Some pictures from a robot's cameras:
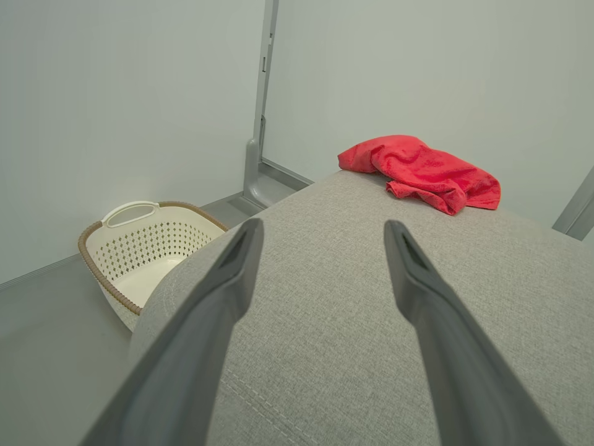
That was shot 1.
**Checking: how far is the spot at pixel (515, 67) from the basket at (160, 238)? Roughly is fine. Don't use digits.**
ninety-two centimetres

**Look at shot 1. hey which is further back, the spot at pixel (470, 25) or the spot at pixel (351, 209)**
the spot at pixel (470, 25)

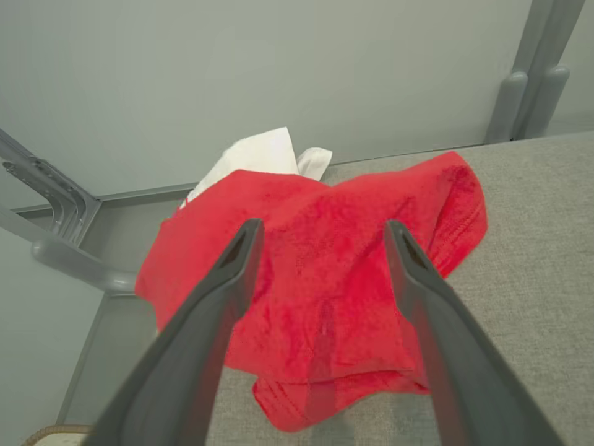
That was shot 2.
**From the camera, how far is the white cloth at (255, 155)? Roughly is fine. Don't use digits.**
twenty-four centimetres

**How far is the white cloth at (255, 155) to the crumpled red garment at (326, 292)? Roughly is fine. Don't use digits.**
thirteen centimetres

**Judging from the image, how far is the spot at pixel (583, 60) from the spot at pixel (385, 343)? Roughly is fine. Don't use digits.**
fifty-six centimetres

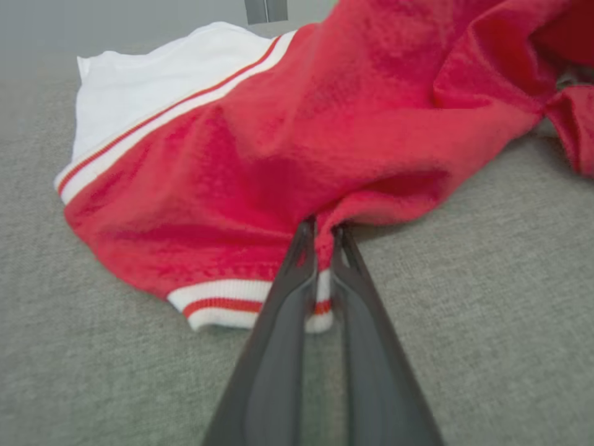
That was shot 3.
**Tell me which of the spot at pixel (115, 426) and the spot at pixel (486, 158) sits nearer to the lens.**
the spot at pixel (115, 426)

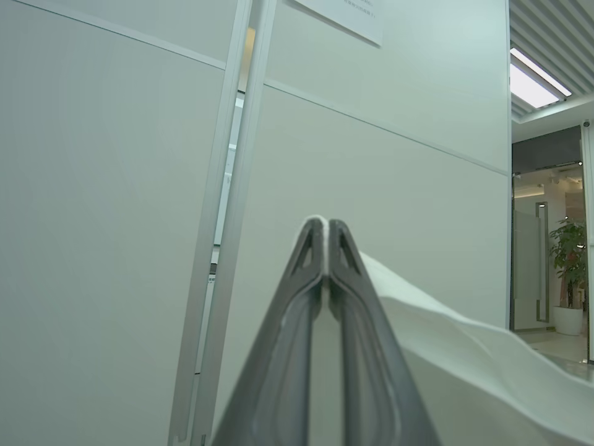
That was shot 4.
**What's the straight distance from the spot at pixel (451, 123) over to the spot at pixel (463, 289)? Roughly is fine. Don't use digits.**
forty-five centimetres

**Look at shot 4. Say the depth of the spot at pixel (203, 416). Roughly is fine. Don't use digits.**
fifty-nine centimetres

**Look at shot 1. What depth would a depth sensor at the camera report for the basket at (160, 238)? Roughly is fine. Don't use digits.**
seventy-four centimetres

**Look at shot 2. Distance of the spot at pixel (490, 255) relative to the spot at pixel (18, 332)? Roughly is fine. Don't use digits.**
sixty-four centimetres

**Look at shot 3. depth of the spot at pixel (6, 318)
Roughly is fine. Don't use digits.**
ten centimetres

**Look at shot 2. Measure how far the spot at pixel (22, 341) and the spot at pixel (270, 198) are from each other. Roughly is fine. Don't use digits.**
fifty-four centimetres

